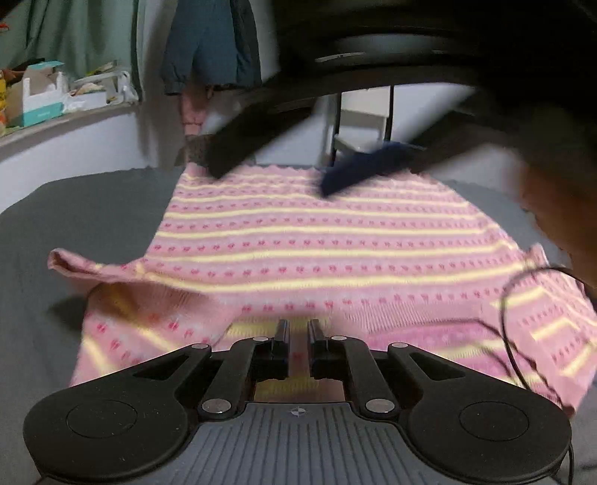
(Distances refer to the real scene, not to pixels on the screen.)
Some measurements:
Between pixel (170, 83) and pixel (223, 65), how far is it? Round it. approx 0.25 m
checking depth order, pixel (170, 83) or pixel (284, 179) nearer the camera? That's pixel (284, 179).
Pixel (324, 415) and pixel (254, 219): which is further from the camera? Pixel (254, 219), I'd say.
